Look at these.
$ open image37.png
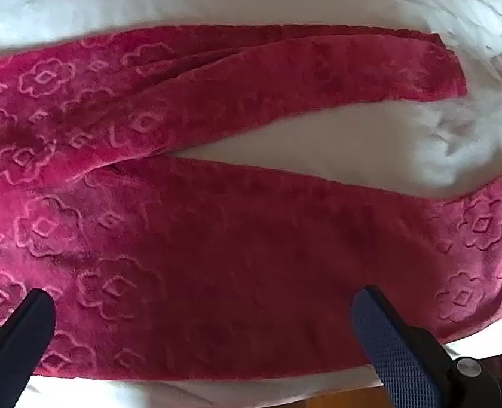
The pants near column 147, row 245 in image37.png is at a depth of 38.2 cm.
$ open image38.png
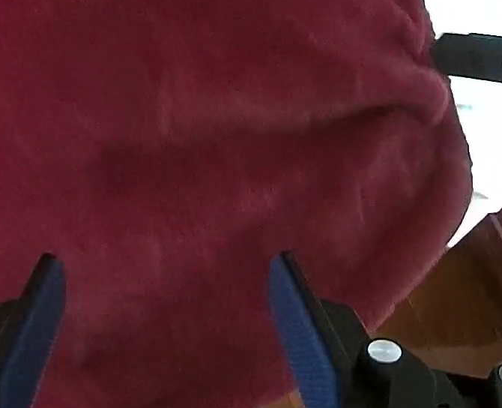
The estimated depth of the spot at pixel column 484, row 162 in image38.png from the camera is 37.7 cm.
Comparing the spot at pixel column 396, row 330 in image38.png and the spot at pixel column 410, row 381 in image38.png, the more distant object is the spot at pixel column 396, row 330 in image38.png.
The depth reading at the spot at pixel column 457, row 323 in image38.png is 103.5 cm.
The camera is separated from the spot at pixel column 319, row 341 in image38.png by 9.0 cm.
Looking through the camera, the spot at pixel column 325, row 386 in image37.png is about 36.8 cm away.
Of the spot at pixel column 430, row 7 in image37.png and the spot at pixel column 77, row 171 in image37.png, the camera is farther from the spot at pixel column 430, row 7 in image37.png.
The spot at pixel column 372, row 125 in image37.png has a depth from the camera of 48.6 cm.
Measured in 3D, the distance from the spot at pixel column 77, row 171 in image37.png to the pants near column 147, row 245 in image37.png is 11.4 cm.
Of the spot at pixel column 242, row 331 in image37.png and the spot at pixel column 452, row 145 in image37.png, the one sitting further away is the spot at pixel column 452, row 145 in image37.png.
